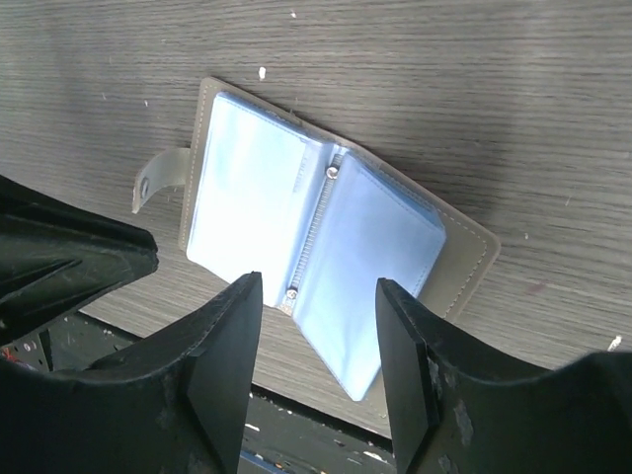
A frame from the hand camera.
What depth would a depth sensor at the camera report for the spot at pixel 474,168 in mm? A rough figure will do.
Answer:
166 mm
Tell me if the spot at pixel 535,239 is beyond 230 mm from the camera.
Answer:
no
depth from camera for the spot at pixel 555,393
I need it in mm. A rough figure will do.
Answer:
40 mm
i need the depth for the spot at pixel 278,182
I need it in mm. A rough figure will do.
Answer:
200 mm
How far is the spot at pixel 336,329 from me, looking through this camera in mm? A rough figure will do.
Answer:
199 mm
